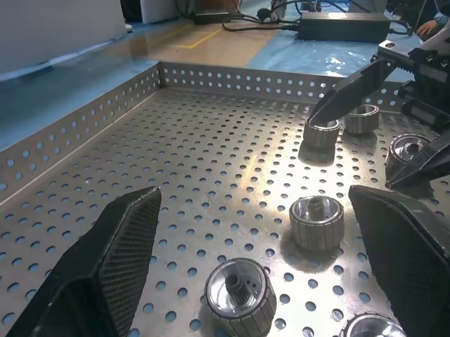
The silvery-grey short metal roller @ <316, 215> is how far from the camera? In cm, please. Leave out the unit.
18.5
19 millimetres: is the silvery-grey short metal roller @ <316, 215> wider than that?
Yes.
